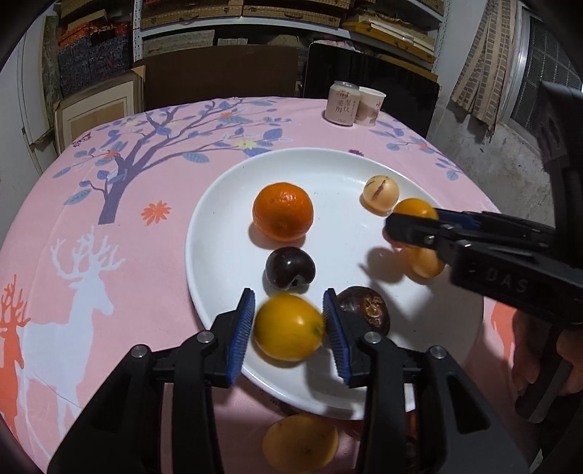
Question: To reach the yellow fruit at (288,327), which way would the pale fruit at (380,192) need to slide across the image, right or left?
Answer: left

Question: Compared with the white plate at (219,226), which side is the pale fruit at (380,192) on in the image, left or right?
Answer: right

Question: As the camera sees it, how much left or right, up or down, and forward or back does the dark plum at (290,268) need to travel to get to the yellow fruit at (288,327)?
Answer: 0.001 meters to the left, 0.023 meters down, 0.039 meters back

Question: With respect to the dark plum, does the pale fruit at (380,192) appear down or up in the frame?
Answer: up

